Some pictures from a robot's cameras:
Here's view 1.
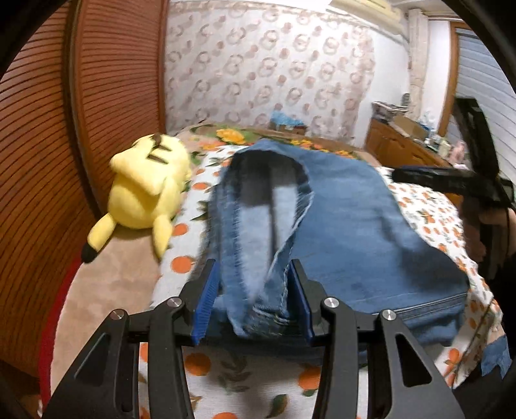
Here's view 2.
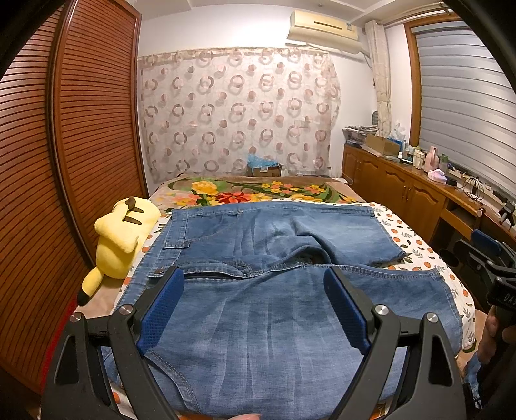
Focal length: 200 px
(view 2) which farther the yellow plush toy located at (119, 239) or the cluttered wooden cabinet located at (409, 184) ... The cluttered wooden cabinet
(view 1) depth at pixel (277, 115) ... 184.1 centimetres
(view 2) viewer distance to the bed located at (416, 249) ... 35.7 centimetres
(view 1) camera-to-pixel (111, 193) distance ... 44.1 centimetres
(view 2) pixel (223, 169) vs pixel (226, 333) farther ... Pixel (223, 169)
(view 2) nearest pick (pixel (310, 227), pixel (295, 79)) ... Pixel (310, 227)
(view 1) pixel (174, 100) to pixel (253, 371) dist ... 224.2 centimetres
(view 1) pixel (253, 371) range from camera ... 11.3 centimetres
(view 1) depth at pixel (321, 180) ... 21.4 centimetres
